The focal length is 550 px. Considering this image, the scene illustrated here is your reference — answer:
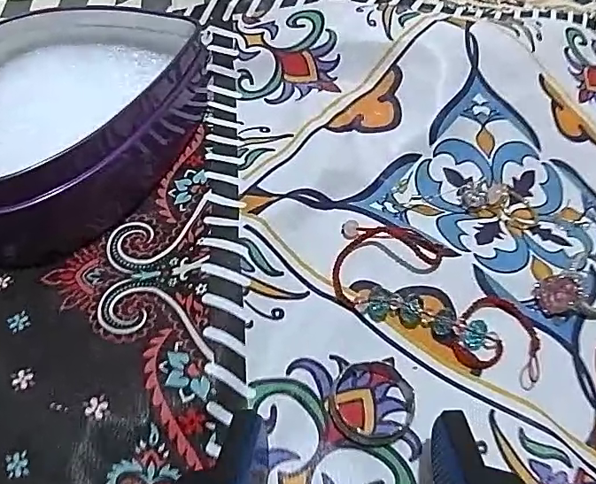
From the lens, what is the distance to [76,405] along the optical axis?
119mm

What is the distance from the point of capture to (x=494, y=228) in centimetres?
17.8

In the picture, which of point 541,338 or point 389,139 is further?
point 389,139

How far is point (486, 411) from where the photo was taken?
13.2 centimetres

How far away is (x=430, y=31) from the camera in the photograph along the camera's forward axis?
8.14 inches

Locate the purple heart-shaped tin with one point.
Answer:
[65, 137]

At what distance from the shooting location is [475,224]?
0.586ft

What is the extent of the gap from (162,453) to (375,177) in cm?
11.4

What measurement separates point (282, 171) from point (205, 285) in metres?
0.051

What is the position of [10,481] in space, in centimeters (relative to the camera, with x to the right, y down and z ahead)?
(-6.8, 5.3, 10.5)

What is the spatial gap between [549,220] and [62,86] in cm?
18.1

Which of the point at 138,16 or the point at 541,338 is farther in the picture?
the point at 138,16

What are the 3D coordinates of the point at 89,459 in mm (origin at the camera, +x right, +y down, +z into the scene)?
(-49, 48, 111)

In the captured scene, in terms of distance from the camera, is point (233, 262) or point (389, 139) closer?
point (233, 262)

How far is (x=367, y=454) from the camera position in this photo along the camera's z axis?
123 millimetres

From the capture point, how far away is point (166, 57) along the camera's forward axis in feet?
0.565

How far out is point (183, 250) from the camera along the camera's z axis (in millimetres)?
158

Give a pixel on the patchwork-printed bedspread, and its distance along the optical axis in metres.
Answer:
(12, 394), 0.119 metres

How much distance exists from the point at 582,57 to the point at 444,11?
70mm
